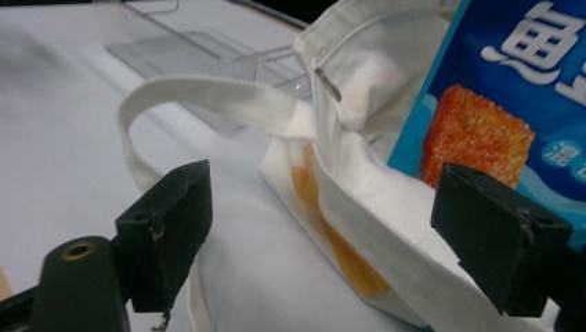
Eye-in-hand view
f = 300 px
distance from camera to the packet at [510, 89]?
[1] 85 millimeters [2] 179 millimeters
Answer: [2]
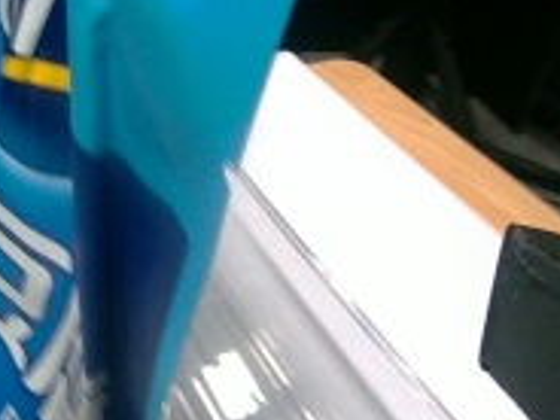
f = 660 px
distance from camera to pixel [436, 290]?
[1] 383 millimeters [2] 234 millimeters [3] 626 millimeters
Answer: [1]
